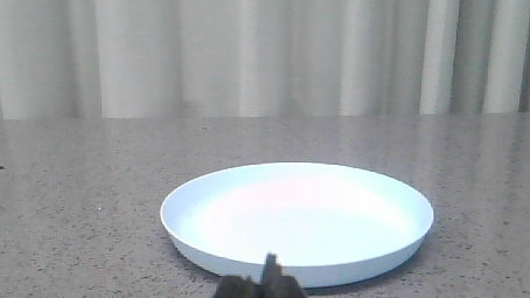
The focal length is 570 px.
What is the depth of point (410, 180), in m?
0.500
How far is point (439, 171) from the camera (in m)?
0.523
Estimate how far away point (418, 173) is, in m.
0.521
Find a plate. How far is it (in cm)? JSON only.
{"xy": [339, 223], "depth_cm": 41.2}
